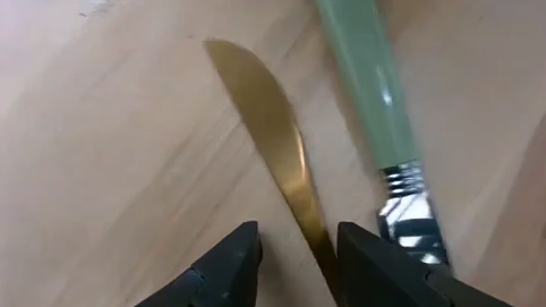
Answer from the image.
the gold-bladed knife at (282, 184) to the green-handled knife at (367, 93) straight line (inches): 1.4
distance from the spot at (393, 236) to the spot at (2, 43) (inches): 4.7
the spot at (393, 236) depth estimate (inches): 3.9
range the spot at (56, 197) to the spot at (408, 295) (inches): 3.5
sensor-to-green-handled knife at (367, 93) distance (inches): 4.1
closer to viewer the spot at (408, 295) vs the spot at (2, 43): spot at (408, 295)
